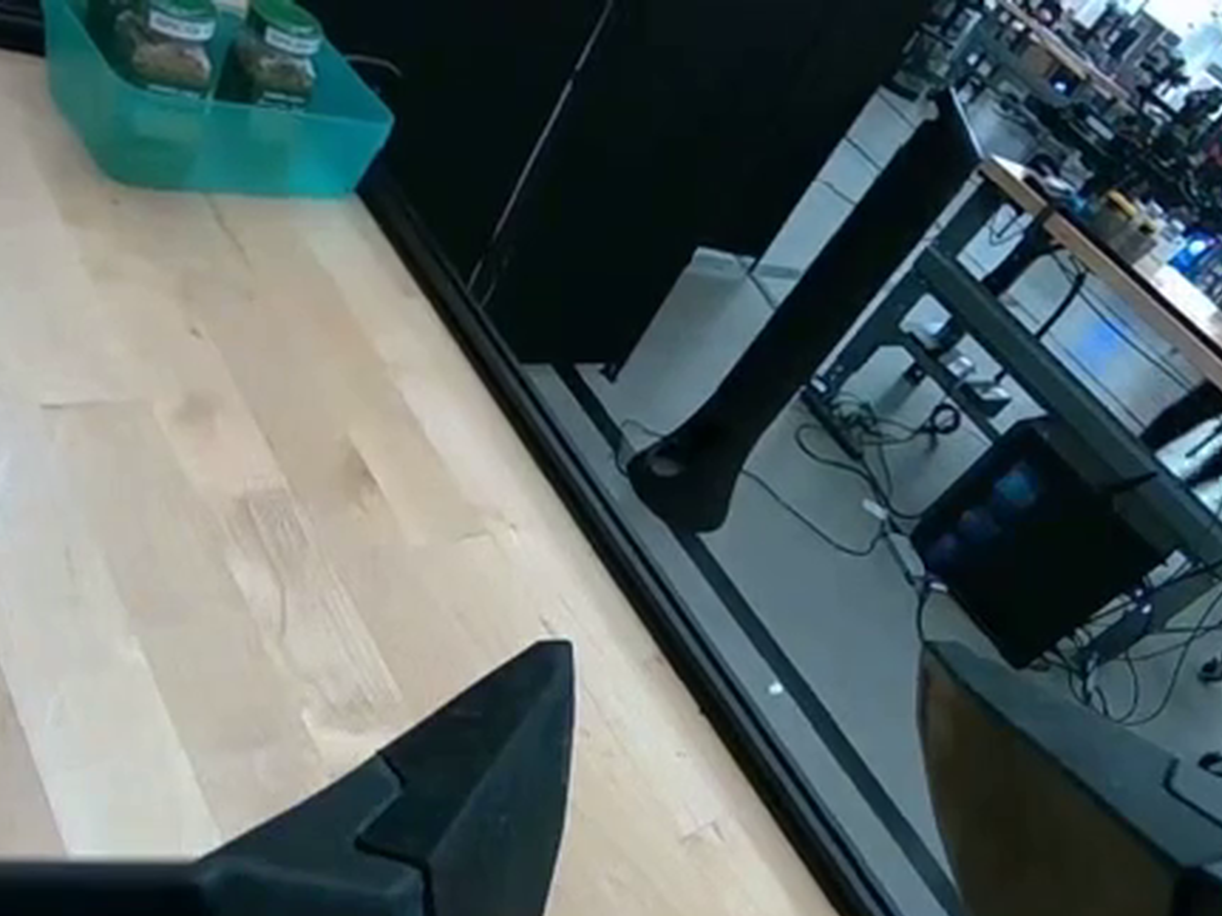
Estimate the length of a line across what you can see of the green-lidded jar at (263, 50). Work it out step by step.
Real size: about 4.7 cm
Edges: (234, 46), (312, 58)
Size in pixels = sqrt((312 - 234)^2 + (58 - 46)^2) = 79 px
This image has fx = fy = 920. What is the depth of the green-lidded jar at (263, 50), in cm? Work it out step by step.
Depth = focal length * real size / size in pixels = 920 * 4.7 / 79 = 54.7 cm
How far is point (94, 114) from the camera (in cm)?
53.5
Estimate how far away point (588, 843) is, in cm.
41.7
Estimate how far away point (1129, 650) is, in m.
2.703
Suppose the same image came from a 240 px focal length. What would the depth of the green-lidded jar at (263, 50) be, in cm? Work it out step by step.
Depth = focal length * real size / size in pixels = 240 * 4.7 / 79 = 14.3 cm
